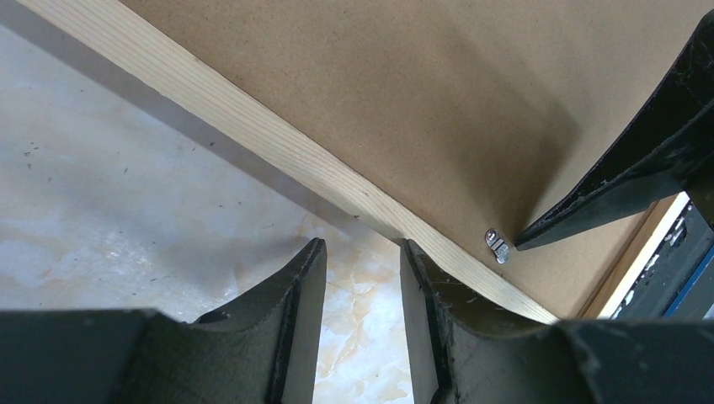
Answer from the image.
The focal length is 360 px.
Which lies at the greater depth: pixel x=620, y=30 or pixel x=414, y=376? Pixel x=620, y=30.
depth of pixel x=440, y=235 15.8 cm.
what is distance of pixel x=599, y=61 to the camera 18.4 cm.
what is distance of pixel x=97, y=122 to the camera 11.4 cm.
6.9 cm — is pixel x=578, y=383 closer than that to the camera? Yes.
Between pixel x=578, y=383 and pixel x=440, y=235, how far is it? 12.5 cm.
